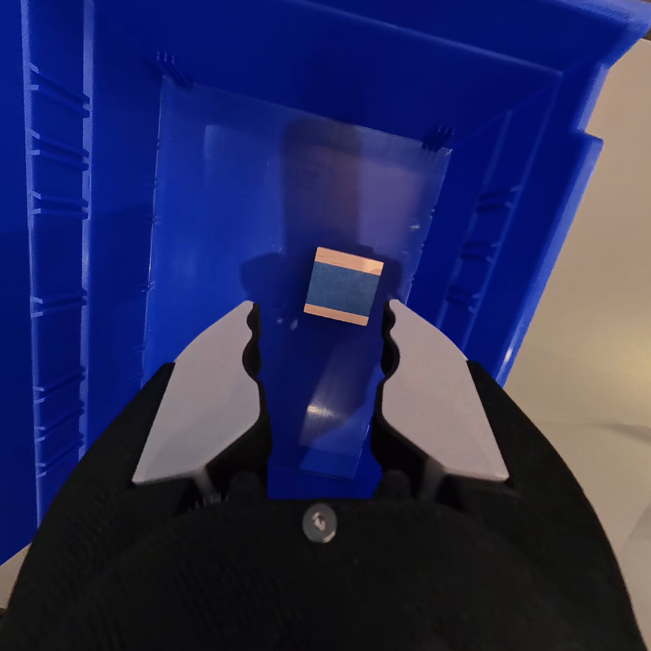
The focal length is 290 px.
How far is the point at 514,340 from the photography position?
0.370 ft

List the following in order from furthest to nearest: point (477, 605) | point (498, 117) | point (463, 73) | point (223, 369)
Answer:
point (498, 117) > point (463, 73) > point (223, 369) > point (477, 605)

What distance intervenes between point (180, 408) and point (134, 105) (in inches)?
7.00

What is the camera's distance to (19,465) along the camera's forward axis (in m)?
0.15

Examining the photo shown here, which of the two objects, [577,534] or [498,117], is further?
[498,117]

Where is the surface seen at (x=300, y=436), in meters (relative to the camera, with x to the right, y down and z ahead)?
(-0.021, 0.091, 0.241)

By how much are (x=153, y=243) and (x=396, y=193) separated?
0.550 ft

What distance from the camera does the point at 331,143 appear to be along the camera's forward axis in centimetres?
18.2

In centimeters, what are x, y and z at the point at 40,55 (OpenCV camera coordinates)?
(-11.2, -10.6, 11.1)

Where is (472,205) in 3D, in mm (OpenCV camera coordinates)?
(77, -63, 152)

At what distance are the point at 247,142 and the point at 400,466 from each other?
19.7cm

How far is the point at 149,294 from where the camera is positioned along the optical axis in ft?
0.68

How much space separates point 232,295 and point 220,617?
0.610 feet

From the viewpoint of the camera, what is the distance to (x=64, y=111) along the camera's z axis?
125 mm

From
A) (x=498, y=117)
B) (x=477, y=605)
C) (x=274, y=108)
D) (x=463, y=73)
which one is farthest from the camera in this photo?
(x=274, y=108)

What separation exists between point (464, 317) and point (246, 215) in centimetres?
14.9

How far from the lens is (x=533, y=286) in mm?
108

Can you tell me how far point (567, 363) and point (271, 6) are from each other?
28.0 centimetres

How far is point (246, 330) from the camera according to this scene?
107 mm

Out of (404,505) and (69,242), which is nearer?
(404,505)

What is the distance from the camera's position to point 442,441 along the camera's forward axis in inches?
2.71

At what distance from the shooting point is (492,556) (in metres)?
0.05

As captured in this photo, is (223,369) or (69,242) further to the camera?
(69,242)
